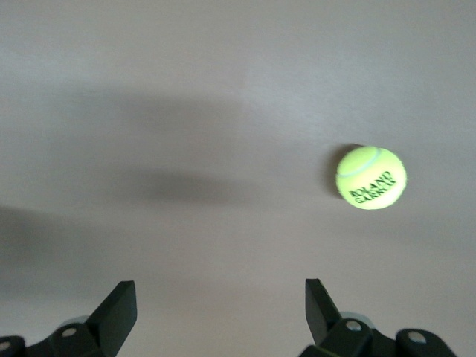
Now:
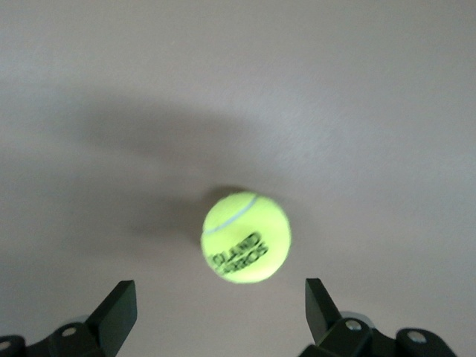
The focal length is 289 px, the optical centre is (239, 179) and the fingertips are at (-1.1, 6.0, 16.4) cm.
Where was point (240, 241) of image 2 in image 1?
[376, 178]
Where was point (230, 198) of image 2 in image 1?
[360, 150]
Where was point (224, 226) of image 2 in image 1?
[362, 169]
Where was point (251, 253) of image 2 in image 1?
[385, 185]
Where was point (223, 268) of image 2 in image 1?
[364, 197]
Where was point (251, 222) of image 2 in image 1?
[382, 165]
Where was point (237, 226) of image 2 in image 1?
[373, 168]
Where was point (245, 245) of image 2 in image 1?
[381, 181]
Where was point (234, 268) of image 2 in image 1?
[374, 196]
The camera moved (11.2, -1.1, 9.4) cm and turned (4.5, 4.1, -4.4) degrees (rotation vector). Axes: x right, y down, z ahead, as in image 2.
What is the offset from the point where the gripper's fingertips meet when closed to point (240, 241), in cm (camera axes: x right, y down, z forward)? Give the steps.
Match in image 1: (376, 178)
Lens distortion: small
Without the rotation = (376, 178) rotated by (-4.5, -4.1, 4.4) degrees = (351, 210)
Parallax in x = 351 - 240 = 111 px
Pixels from centre = 351 - 239 = 112 px
Depth = (focal length · move right - pixels from centre · move ahead) / parallax = (289 · 11.2 - 112 · 9.4) / 111 = (3236.8 - 1052.8) / 111 = 2184 / 111 = 19.7 cm
Right of the camera = (x - centre x) · depth / focal length = (240 - 239) · 19.7 / 289 = 0.1 cm
Down from the camera = (y - centre y) · depth / focal length = (241 - 179) · 19.7 / 289 = 4.2 cm
Offset = (right, down, depth) - fingertips = (0.1, 4.2, 19.7) - (-1.1, 6.0, 16.4) = (1.2, -1.8, 3.3) cm
Between the fingers? no
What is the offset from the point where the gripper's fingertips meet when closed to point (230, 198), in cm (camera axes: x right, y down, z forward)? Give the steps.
Match in image 1: (360, 150)
Lens distortion: small
Without the rotation = (360, 150) rotated by (-4.5, -4.1, 4.4) degrees = (337, 182)
Parallax in x = 337 - 230 = 107 px
Pixels from centre = 337 - 239 = 98 px
Depth = (focal length · move right - pixels from centre · move ahead) / parallax = (289 · 11.2 - 98 · 9.4) / 107 = (3236.8 - 921.2) / 107 = 2315.6 / 107 = 21.6 cm
Right of the camera = (x - centre x) · depth / focal length = (230 - 239) · 21.6 / 289 = -0.7 cm
Down from the camera = (y - centre y) · depth / focal length = (198 - 179) · 21.6 / 289 = 1.4 cm
Offset = (right, down, depth) - fingertips = (-0.7, 1.4, 21.6) - (-1.1, 6.0, 16.4) = (0.4, -4.6, 5.2) cm
Between the fingers? no
